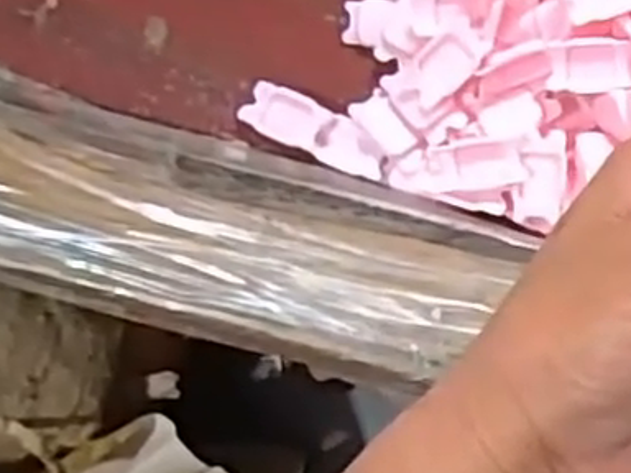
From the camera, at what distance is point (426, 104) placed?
0.935ft

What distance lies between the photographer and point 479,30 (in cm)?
28.5

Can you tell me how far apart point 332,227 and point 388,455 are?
70mm

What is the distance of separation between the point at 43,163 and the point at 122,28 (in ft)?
0.150

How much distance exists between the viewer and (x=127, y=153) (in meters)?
0.294

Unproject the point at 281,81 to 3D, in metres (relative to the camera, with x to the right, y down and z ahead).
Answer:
(-0.008, -0.042, 0.302)

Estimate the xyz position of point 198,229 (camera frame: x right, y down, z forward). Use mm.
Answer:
(-28, -2, 289)

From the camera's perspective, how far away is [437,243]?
0.277m

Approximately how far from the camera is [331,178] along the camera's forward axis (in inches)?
11.45

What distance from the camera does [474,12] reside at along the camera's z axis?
0.288 metres

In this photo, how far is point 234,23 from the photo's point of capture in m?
0.310

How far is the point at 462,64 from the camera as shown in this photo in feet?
0.930

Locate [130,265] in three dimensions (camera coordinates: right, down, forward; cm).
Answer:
(-4.4, 0.7, 28.9)

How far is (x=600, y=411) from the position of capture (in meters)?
0.209

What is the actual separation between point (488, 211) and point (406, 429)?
74mm
